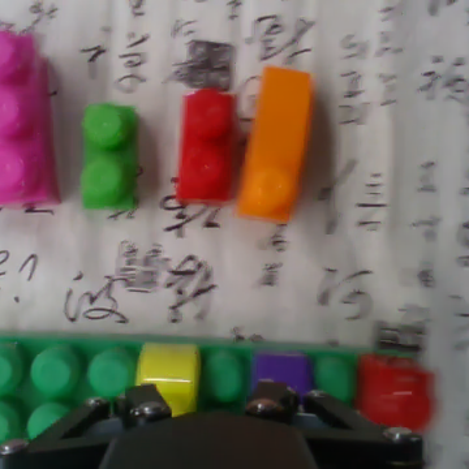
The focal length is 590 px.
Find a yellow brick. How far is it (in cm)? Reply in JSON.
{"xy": [168, 360], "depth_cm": 32.5}
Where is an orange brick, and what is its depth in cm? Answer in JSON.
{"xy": [270, 186], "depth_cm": 32.2}
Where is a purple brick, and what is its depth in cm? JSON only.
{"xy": [284, 366], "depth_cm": 33.0}
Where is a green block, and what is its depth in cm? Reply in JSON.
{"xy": [111, 119], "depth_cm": 33.6}
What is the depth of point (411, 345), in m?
0.378
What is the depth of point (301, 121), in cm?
34.8
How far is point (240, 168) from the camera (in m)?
0.375
